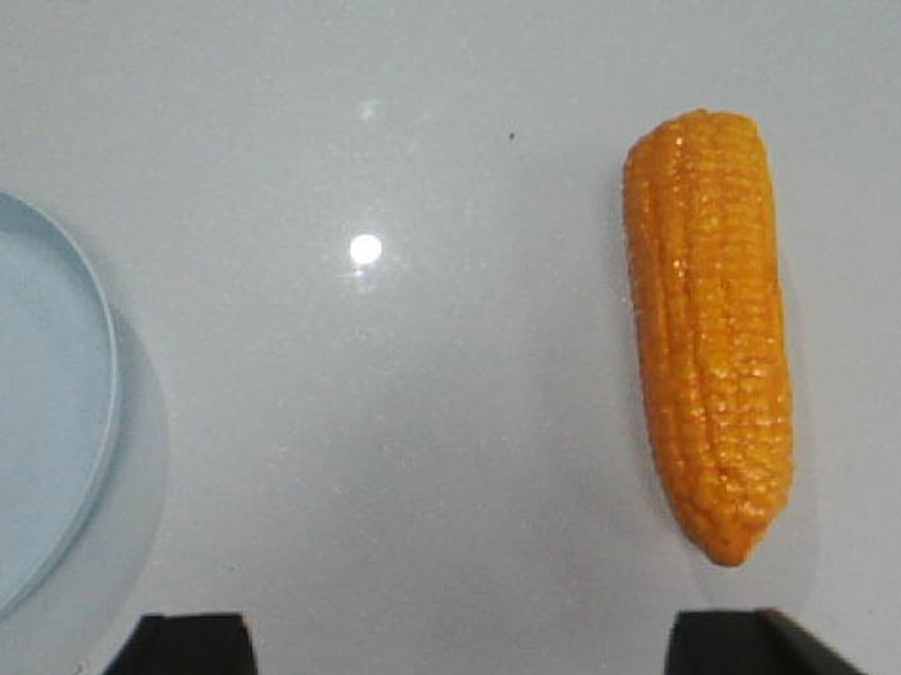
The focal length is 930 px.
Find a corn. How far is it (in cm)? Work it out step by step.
Position in the image: (698, 188)
Opposite edges: (690, 115), (731, 564)
Size in the image = sqrt((731 - 690)**2 + (564 - 115)**2) = 451 px
Real size ~ 13.2 cm
Distance = focal length * real size / size in the image = 930 * 13.2 / 451 = 27.2 cm
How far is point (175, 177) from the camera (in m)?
0.349
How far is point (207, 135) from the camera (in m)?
0.353
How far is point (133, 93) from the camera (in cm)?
36.4
